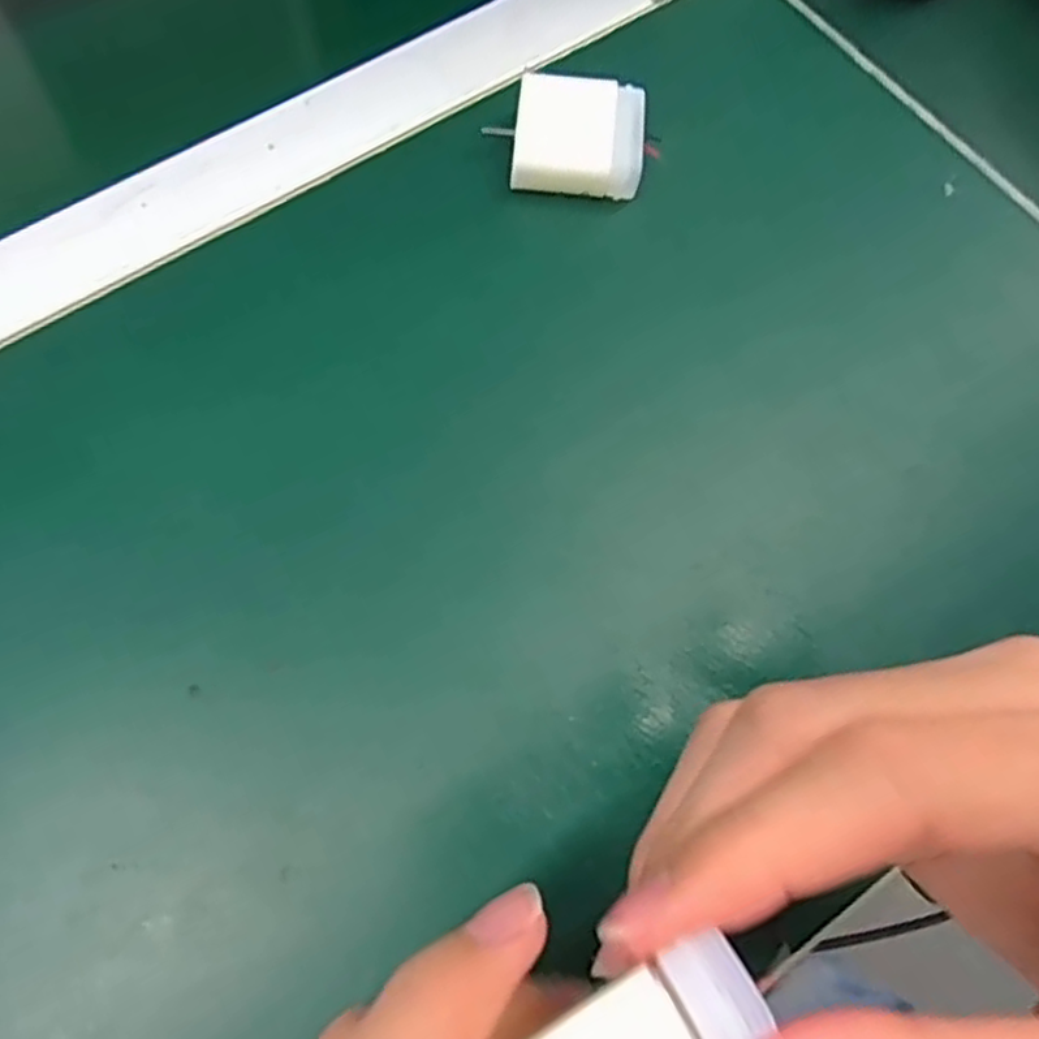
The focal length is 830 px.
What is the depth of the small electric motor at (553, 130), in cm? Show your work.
Edges: (482, 132), (645, 132)
Real size ≈ 6.1 cm
Size in pixels = 645 - 482 = 163 px
Depth = focal length * real size / size in pixels = 830 * 6.1 / 163 = 31.1 cm
